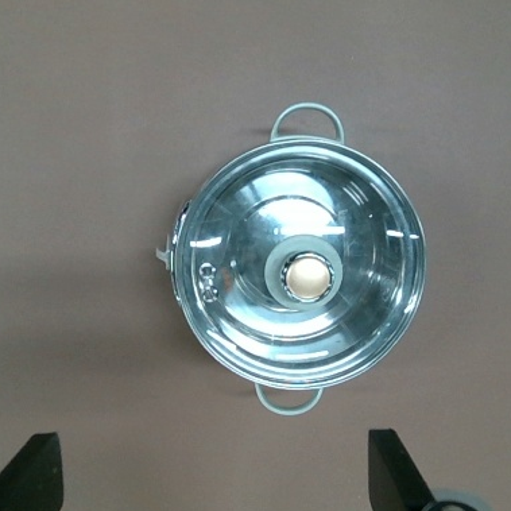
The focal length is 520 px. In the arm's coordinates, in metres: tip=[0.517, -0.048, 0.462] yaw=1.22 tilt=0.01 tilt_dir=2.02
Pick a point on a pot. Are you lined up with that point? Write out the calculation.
Pot: pixel (293, 255)
Spot straight below the gripper: (232, 264)
Error right in the image ≈ 0.054 m
Error up in the image ≈ 0.024 m
Image right, in the arm's axes = (cos(yaw), sin(yaw)) = (cos(1.22), sin(1.22)) = (0.344, 0.939)
Image up, in the arm's axes = (-sin(yaw), cos(yaw)) = (-0.939, 0.344)
Move = error right * image right + error up * image up = 0.054 * (0.344, 0.939) + 0.024 * (-0.939, 0.344) = (-0.004, 0.059) m
Target = tip + move = (0.517, -0.048) + (-0.004, 0.059) = (0.513, 0.011) m
Length of the move = sqrt((-0.004)^2 + 0.059^2) = 0.059 m
Lined up (within 0.02 m)? 0.059 >= 0.02, so no
